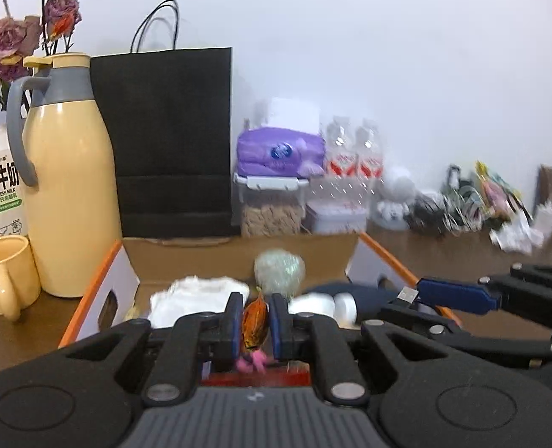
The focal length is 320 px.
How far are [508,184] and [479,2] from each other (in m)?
0.55

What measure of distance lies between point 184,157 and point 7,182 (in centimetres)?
30.1

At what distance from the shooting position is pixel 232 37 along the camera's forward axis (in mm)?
520

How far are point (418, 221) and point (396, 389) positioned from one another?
27.46 inches

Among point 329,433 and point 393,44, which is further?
point 393,44

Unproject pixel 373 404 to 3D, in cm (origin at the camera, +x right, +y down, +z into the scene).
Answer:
(2.1, 3.8, 5.7)

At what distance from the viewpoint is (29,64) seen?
24.2 centimetres

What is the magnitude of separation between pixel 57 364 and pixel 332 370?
0.07m

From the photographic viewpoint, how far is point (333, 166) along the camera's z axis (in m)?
0.60

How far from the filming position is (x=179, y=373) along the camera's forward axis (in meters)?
0.07

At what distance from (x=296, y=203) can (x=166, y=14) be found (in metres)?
0.43

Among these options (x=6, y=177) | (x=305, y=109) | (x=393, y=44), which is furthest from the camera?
(x=393, y=44)

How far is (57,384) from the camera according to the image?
0.05 metres

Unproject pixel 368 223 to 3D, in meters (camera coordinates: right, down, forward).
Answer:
(0.206, -0.001, 0.683)

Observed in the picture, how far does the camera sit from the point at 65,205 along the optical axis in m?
0.32

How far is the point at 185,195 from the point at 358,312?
33.7 centimetres

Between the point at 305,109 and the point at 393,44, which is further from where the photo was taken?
the point at 393,44

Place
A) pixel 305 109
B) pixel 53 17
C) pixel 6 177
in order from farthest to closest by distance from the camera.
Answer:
1. pixel 305 109
2. pixel 6 177
3. pixel 53 17

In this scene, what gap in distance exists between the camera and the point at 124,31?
0.47 meters

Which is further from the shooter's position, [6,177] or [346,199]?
[346,199]

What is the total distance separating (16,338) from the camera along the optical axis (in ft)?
0.84

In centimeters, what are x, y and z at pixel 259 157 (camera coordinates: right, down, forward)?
(-2.4, -10.2, 47.8)

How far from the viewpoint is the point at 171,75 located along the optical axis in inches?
16.82
